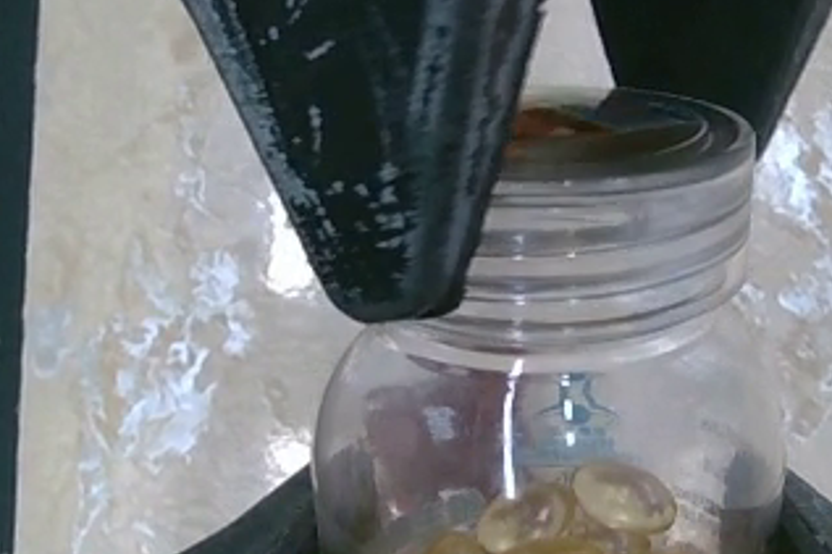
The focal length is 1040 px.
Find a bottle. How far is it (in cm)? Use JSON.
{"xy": [552, 460], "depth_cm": 9.5}
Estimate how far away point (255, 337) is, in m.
0.273
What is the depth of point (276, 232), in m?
0.278
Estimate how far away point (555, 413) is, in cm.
9.5
